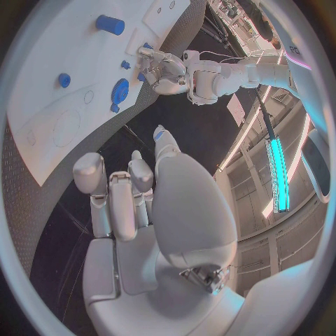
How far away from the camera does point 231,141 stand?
1.08m

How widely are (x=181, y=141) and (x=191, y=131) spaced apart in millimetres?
154

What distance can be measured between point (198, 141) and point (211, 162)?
0.30 meters

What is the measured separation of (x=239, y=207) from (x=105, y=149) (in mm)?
3270

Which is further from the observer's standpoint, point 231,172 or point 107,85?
point 231,172

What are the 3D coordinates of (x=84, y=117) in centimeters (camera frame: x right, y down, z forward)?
(-16.8, -8.5, 14.3)

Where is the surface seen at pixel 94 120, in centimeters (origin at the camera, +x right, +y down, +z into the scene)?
(-17.5, -9.3, 18.3)

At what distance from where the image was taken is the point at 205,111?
97.2 cm

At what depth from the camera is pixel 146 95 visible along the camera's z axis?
0.44 m

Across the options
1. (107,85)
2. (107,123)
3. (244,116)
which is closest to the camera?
(107,85)

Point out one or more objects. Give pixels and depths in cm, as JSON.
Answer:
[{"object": "gear", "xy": [119, 92], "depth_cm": 19.1}]

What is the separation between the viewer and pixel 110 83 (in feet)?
0.52

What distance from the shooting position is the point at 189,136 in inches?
42.00

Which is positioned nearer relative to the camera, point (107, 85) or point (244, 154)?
point (107, 85)

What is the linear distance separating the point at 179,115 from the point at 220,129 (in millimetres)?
539

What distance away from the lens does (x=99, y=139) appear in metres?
0.26

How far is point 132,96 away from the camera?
313 mm

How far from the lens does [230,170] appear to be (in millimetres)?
2718
